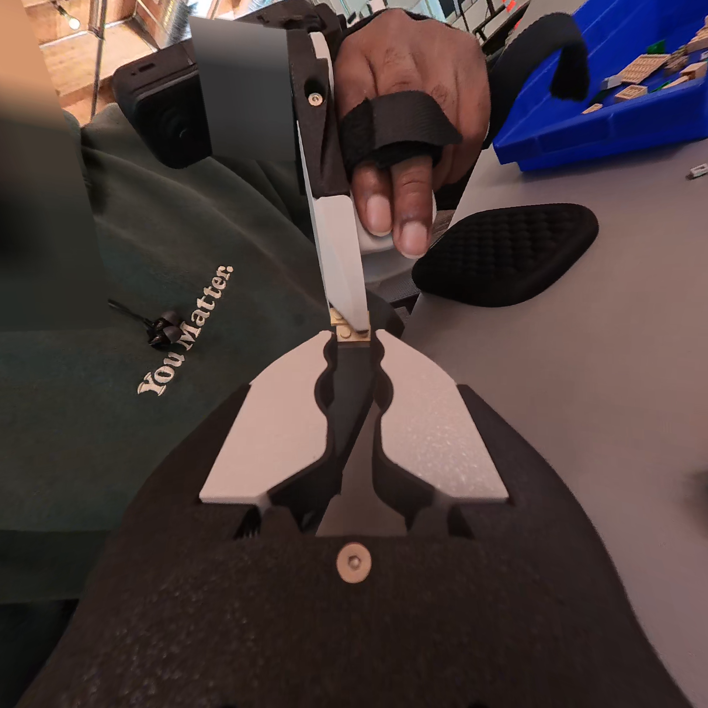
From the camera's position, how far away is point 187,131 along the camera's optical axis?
159mm

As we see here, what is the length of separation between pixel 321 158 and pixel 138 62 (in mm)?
110

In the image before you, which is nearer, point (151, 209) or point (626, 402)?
point (626, 402)

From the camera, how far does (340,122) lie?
0.121 meters

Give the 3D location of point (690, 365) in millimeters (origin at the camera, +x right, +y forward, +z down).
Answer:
(180, 159, 6)

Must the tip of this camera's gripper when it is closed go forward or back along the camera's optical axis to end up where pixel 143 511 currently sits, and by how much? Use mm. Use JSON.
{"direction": "back", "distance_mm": 83}

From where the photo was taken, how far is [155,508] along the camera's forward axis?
0.061m

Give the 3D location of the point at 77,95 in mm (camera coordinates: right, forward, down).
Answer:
(-3300, 3542, -3085)

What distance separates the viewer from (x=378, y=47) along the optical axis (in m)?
0.126

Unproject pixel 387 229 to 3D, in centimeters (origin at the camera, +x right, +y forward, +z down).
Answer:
(1.4, 12.8, -5.3)

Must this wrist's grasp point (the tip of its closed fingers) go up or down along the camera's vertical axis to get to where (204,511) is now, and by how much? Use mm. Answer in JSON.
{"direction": "down", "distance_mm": 41}

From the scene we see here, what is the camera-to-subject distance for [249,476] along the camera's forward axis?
0.067m

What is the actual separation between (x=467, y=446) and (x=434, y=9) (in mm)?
6438

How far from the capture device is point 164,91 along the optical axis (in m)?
0.140

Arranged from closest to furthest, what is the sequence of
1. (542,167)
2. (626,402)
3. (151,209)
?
(626,402)
(151,209)
(542,167)

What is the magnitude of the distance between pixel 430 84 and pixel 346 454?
25.3cm

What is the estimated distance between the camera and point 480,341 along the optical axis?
0.856 feet

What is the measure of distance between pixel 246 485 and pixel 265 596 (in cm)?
2.4

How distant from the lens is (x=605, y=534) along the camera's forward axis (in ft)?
0.453

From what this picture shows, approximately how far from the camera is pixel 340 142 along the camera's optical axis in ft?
0.396

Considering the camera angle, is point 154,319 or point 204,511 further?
point 154,319

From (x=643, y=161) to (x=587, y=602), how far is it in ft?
1.290

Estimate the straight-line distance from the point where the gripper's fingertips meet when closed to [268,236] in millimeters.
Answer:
199

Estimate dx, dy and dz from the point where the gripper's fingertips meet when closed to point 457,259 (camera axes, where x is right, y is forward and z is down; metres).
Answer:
(0.114, 0.184, -0.095)

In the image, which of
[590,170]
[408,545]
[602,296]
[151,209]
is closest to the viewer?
[408,545]

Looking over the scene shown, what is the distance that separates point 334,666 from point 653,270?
28.5 cm

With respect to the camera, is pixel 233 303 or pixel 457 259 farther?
pixel 457 259
